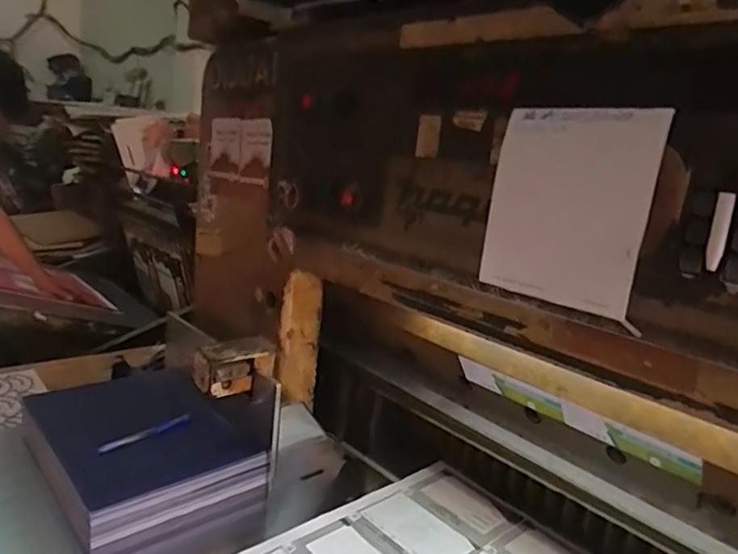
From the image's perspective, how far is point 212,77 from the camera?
2.911ft

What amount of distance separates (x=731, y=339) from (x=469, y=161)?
0.246 m

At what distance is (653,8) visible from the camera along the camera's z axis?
0.369 m

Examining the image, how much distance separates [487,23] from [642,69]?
0.468ft

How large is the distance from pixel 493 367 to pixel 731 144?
0.351 meters

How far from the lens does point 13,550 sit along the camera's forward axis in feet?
2.067

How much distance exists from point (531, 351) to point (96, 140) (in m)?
2.054

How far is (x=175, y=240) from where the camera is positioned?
171.9cm

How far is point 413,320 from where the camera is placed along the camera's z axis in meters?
0.702

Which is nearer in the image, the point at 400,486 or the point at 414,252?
the point at 414,252

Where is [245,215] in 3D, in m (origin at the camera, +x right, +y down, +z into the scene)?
(-0.194, -0.097, 0.861)

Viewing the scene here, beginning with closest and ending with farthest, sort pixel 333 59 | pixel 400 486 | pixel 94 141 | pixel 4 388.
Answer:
1. pixel 333 59
2. pixel 400 486
3. pixel 4 388
4. pixel 94 141

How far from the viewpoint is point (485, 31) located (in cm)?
46.9

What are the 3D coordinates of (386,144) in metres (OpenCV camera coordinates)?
(0.018, -0.136, 0.562)

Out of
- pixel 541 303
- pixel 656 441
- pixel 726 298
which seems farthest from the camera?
pixel 656 441

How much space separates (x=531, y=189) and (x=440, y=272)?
0.407ft

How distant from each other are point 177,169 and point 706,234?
182.3cm

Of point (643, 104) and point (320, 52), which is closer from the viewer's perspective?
point (643, 104)

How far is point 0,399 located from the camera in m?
1.055

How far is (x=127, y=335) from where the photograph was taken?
1.445m

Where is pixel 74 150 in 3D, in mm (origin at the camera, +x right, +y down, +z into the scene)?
(-1198, -515, 2233)

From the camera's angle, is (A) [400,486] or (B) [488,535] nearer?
(B) [488,535]

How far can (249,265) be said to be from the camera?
875 mm
